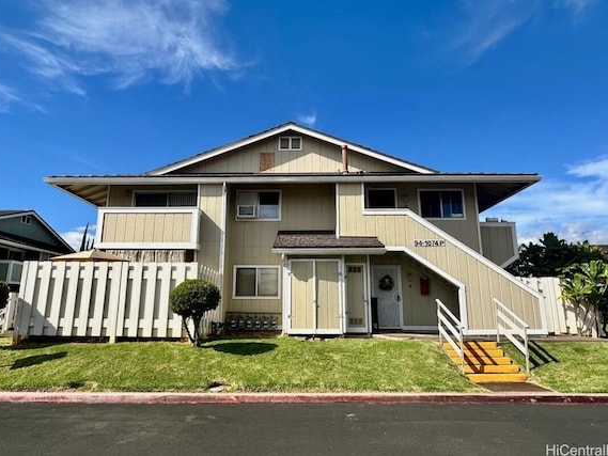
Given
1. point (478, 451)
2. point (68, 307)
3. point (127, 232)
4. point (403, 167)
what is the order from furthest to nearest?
1. point (403, 167)
2. point (127, 232)
3. point (68, 307)
4. point (478, 451)

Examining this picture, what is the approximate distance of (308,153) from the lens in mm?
16390

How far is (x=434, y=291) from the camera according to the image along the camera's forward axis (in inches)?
545

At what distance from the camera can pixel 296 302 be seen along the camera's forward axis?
12.0 metres

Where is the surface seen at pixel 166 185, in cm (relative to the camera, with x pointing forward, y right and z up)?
(1451, -559, 174)

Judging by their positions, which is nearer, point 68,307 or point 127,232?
point 68,307

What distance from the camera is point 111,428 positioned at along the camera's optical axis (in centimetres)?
546

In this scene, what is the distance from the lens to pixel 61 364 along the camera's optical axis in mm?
8278

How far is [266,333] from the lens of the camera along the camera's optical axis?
12713 mm

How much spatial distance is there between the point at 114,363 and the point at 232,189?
818 centimetres

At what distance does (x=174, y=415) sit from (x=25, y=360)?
199 inches

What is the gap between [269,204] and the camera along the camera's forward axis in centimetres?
1487

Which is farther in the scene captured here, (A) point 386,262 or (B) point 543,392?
(A) point 386,262

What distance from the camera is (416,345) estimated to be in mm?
10051

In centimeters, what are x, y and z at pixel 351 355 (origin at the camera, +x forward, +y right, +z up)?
(935, 120, -326)

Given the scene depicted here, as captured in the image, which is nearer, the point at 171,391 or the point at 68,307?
the point at 171,391

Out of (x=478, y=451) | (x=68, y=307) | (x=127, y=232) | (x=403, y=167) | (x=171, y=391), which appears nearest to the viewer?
(x=478, y=451)

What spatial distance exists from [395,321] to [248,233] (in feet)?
21.7

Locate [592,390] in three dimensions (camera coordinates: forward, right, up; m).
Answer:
(7.96, 6.15, -3.47)

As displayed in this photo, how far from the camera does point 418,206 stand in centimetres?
1474

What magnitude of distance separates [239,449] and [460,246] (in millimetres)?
9613

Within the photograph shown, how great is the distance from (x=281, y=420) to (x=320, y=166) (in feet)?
39.0

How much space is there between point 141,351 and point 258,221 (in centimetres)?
698
